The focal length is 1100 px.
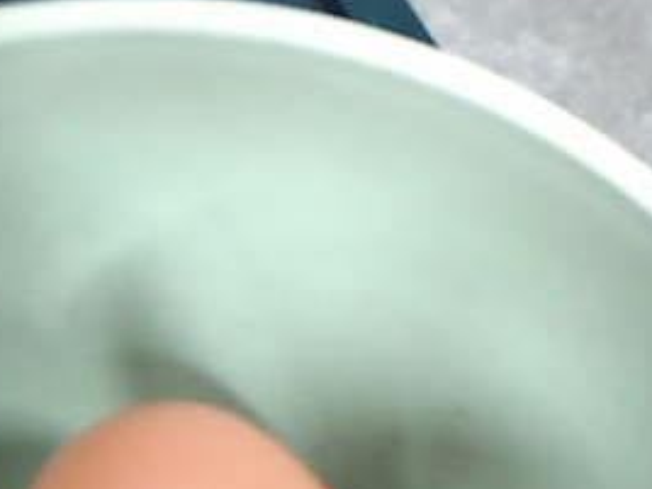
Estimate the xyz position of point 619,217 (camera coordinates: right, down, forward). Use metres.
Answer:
(0.028, -0.002, 0.109)

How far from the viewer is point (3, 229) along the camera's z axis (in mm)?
118

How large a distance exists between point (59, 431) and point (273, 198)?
0.144ft

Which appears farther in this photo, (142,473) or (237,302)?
(237,302)

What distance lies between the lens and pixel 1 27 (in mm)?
102

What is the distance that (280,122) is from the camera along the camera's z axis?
114 mm

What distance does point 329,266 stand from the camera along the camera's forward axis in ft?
0.418

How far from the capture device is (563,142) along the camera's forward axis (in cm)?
10.8

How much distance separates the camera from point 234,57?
108 millimetres

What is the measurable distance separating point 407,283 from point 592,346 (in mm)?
21

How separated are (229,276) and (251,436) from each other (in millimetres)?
20

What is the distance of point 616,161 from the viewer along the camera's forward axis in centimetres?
10.9

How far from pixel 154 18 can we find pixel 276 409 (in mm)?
57

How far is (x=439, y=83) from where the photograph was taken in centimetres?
10.8

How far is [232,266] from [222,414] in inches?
0.70

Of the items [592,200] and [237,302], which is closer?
[592,200]

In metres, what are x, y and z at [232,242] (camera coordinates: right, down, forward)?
(-0.011, 0.000, 0.127)

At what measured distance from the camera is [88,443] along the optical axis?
11.7cm

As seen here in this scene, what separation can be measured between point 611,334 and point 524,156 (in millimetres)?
21

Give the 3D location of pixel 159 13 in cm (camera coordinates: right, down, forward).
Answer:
(-1.6, -2.1, 10.5)
